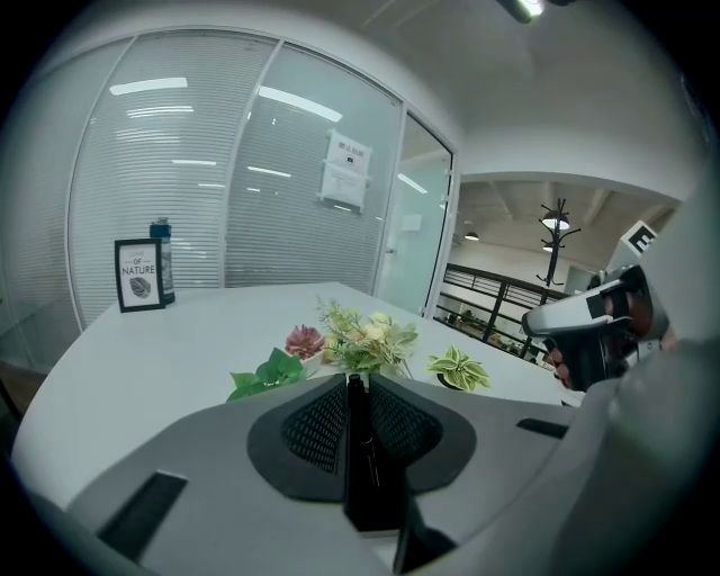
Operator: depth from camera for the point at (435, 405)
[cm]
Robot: 6.0 cm
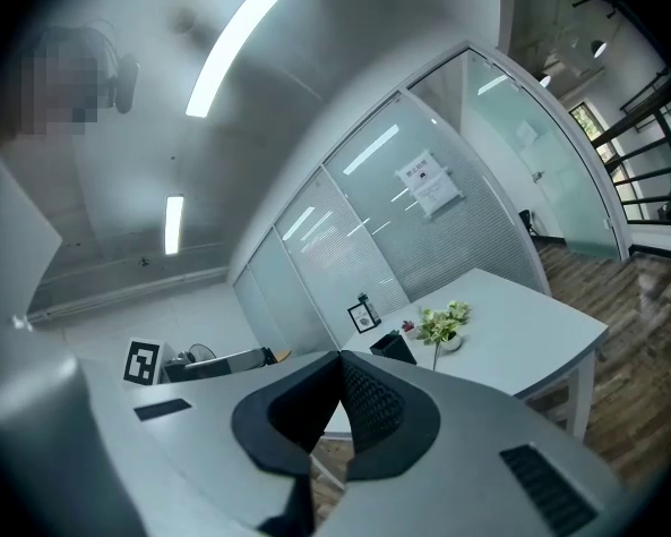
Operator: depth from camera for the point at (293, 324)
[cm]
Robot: 250.2 cm
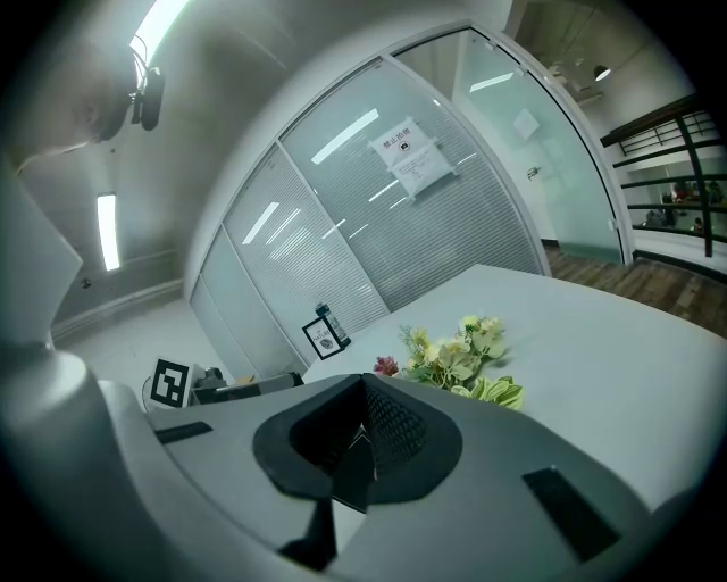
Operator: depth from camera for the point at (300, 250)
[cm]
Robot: 133.2 cm
